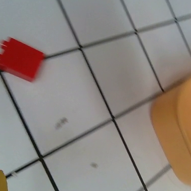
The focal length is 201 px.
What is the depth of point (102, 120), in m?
0.250
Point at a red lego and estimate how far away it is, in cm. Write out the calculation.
Position in the image: (19, 59)
Opposite edges: (11, 74), (25, 44)
Size in the image = sqrt((25 - 11)^2 + (74 - 44)^2) = 33 px
Physical size: about 3.4 cm
Depth = focal length * physical size / size in the image = 201 * 3.4 / 33 = 20.7 cm
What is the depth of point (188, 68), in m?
0.341
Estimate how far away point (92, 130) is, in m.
0.241
